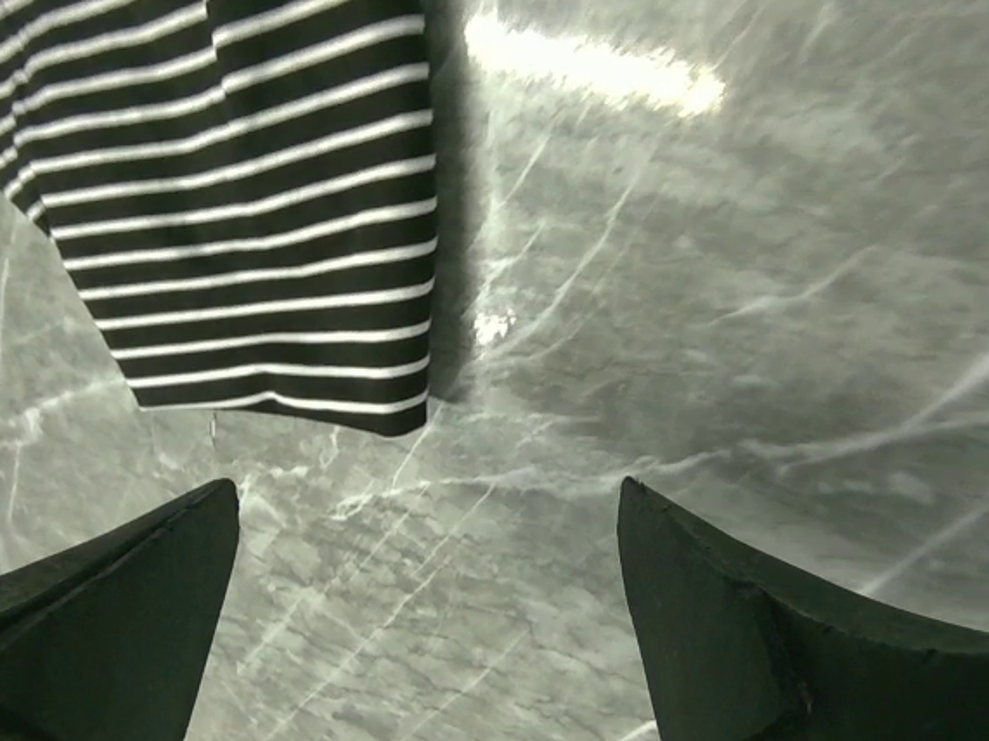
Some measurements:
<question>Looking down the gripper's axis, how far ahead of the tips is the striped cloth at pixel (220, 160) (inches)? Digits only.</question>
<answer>3</answer>
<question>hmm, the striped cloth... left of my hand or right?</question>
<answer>left</answer>
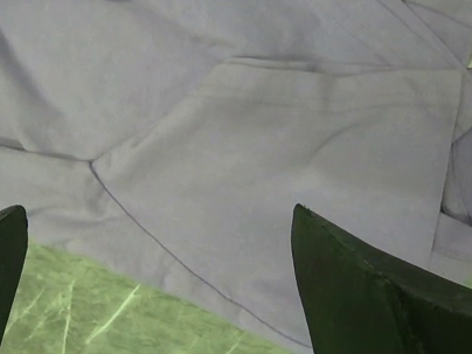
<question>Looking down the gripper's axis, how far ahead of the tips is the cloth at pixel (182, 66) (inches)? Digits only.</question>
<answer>6</answer>
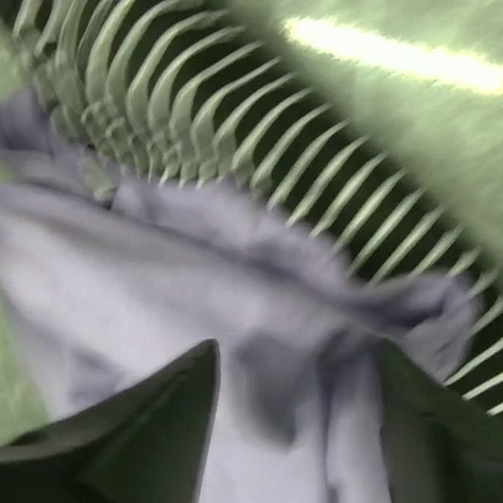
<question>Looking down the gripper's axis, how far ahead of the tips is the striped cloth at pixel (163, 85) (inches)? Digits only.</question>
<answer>4</answer>
